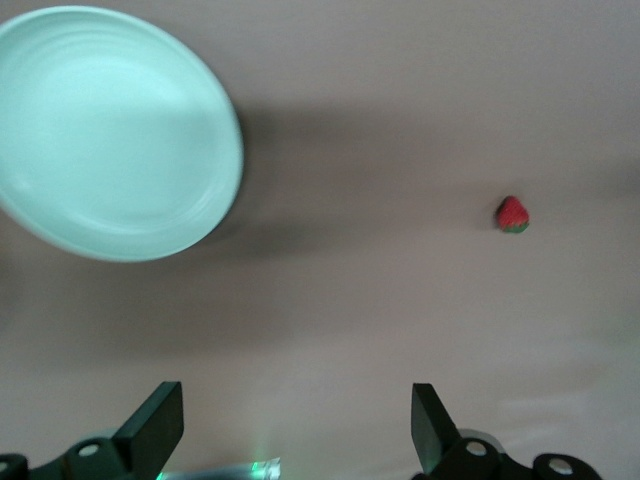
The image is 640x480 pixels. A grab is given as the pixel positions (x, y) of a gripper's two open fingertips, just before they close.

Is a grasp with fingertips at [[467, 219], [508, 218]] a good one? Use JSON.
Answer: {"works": false, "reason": "finger_hits_object"}

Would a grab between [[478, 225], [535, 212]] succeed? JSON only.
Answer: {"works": true}

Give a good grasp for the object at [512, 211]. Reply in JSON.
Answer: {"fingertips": [[503, 240], [514, 188]]}

